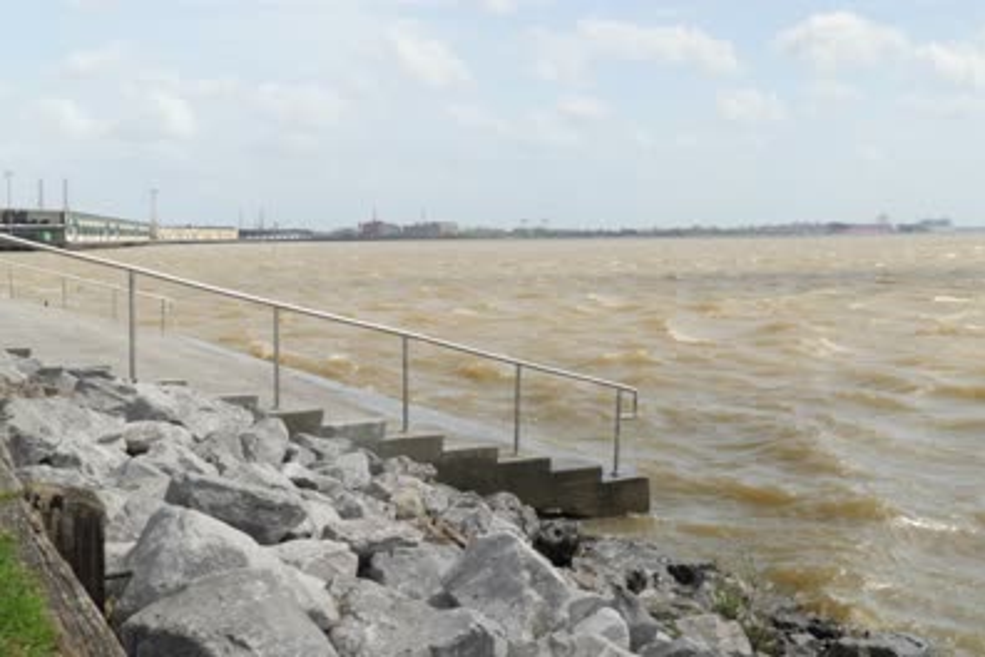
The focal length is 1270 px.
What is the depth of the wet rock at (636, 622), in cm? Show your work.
Edge pixels: (616, 586), (641, 649)
True size ~ 36.6 cm
Apparent size = sqrt((641 - 616)**2 + (649 - 586)**2) = 68 px
Depth = focal length * true size / apparent size = 1270 * 36.6 / 68 = 683.6 cm
